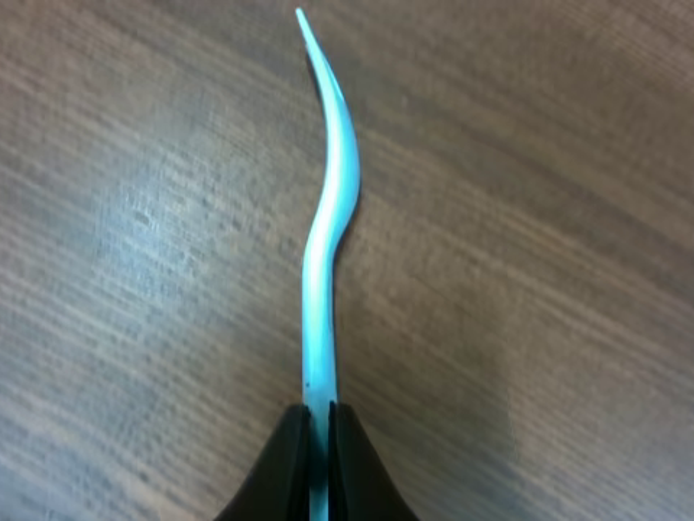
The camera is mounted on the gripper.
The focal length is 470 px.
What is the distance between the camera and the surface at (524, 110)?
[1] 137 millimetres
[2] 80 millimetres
1
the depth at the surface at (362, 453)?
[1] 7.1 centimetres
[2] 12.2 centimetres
1
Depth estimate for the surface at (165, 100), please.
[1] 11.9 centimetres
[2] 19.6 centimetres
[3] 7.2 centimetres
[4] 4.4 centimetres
1
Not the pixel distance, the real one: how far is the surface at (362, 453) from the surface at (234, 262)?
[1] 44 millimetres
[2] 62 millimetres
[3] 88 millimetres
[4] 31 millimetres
2
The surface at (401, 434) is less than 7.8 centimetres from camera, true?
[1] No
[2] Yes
1
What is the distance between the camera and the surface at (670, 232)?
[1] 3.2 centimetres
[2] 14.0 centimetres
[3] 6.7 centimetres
2
